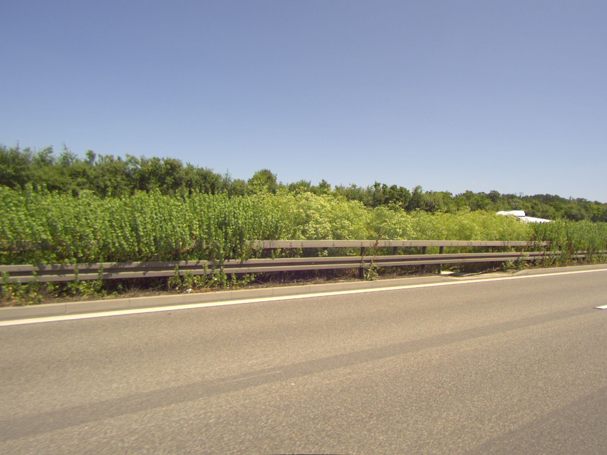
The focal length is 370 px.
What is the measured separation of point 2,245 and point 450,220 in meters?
13.9

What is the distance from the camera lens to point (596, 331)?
5660mm

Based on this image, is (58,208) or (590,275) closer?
(58,208)

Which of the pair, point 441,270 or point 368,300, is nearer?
point 368,300

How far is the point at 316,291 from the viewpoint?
8.81 meters

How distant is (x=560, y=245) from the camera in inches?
653

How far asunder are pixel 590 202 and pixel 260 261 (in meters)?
92.5

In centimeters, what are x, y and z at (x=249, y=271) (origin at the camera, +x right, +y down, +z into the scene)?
(-145, 113, 995)

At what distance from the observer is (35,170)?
27.2 metres

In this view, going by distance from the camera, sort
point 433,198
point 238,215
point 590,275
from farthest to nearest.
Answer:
point 433,198 → point 590,275 → point 238,215

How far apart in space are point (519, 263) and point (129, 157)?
96.6ft

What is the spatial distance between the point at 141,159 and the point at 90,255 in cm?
2724

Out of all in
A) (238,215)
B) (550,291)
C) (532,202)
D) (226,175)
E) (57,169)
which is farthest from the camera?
(532,202)

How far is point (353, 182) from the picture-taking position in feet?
146

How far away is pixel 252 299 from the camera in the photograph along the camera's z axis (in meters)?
7.63

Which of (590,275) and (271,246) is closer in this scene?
(271,246)

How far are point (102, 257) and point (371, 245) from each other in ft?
22.3

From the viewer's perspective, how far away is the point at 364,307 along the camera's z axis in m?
7.14

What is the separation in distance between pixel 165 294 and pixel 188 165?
1150 inches

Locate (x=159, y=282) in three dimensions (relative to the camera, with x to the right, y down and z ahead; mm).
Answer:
(-3146, 1160, 8201)

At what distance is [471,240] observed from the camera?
13.6 m

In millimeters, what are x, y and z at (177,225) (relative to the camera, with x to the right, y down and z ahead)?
(-2642, -30, 7882)

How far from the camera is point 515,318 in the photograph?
21.2ft
